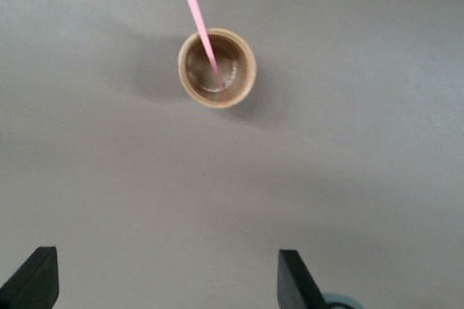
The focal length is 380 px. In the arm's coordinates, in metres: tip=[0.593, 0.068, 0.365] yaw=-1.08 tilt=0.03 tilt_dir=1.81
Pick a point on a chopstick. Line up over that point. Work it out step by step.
Chopstick: pixel (201, 23)
Where the gripper would land: (193, 136)
Offset right in the picture ≈ 0.013 m
Offset up in the picture ≈ 0.130 m
Picture right, in the arm's axes = (cos(yaw), sin(yaw)) = (cos(-1.08), sin(-1.08)) = (0.471, -0.882)
Picture up, in the arm's axes = (-sin(yaw), cos(yaw)) = (0.882, 0.471)
Move = offset right × picture right + offset up × picture up = 0.013 × (0.471, -0.882) + 0.130 × (0.882, 0.471) = (0.121, 0.050) m
New position = tip + move = (0.593, 0.068) + (0.121, 0.050) = (0.714, 0.118) m
Distance to move = √(0.121² + 0.050²) = 0.131 m
Lined up before the move (within 0.02 m)? 0.131 ≥ 0.02, so no
